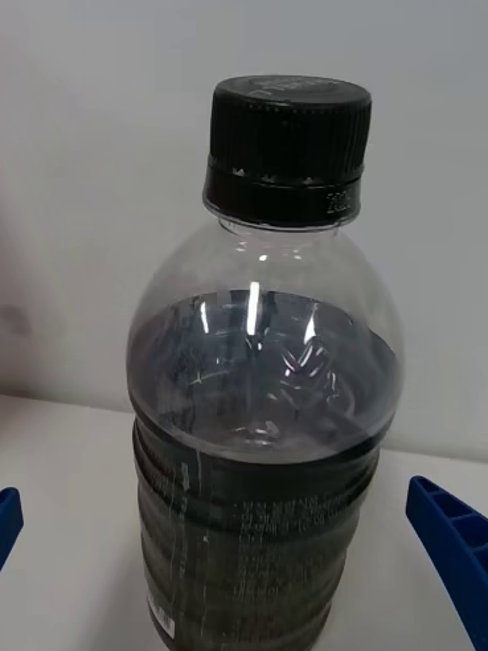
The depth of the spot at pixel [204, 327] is 11.3 cm.
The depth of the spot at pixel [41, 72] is 20.1 cm.
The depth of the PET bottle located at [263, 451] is 11.1 cm.
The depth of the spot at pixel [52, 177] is 22.4 cm.
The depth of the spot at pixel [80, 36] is 19.4 cm.
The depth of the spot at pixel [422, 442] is 28.0 cm.
